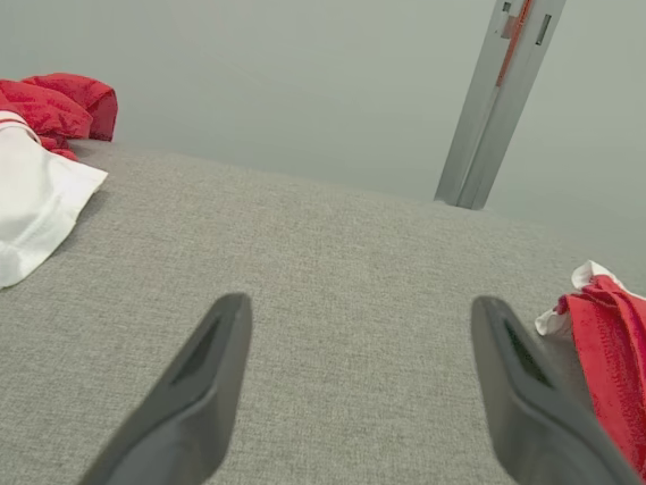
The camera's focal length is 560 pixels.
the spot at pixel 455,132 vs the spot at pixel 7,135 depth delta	41.1 centimetres
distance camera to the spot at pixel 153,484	6.8 centimetres
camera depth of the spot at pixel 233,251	33.2 centimetres
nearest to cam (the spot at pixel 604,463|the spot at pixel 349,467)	the spot at pixel 604,463
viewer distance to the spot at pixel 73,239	31.7 centimetres
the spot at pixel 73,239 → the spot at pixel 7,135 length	7.6 centimetres
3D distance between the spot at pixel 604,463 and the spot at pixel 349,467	16.5 centimetres
